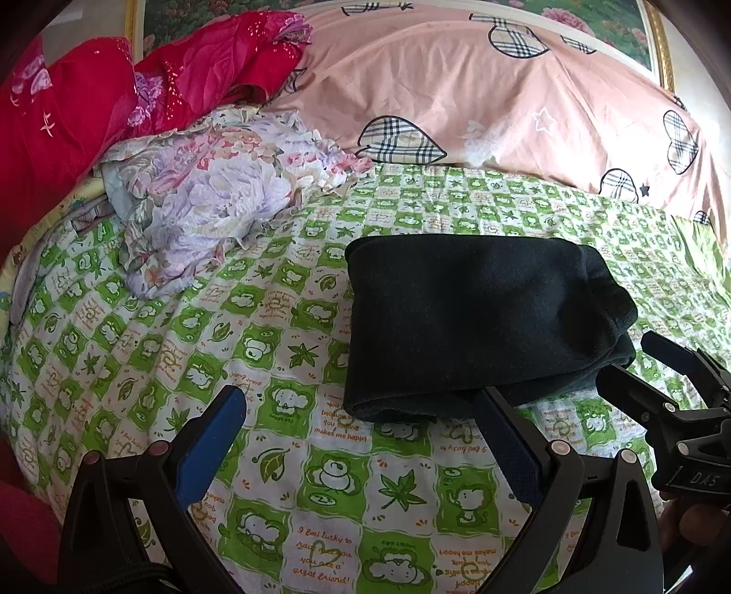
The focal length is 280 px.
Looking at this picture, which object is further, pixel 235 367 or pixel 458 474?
pixel 235 367

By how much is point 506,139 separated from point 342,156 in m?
0.336

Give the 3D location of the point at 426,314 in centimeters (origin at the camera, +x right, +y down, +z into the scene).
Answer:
(4.4, 0.5, 18.0)

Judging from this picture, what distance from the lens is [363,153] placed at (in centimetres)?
52.7

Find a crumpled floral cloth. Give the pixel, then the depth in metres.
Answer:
(206, 197), 0.312 metres

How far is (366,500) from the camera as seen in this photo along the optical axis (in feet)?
0.435

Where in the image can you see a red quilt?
(68, 136)

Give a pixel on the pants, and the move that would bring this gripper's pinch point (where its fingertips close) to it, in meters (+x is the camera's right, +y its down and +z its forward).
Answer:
(480, 320), offset (0.081, -0.025, 0.045)

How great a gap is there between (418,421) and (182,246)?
1.077ft

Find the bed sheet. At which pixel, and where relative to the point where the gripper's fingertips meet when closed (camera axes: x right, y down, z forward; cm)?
(319, 502), offset (-2.2, 7.5, -0.2)

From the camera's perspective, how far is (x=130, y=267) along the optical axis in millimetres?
268

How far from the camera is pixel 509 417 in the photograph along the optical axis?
0.083 meters

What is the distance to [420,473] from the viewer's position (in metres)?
0.145

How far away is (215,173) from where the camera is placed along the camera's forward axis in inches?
12.75

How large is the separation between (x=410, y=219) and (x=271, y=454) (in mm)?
339

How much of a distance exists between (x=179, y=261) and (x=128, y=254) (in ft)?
0.272

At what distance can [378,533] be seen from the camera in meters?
0.114

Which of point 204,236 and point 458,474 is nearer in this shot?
point 458,474

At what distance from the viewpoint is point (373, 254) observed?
8.69 inches

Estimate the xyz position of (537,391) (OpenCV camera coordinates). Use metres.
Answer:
(0.114, 0.054, 0.149)

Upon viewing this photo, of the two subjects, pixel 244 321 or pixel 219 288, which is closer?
pixel 244 321
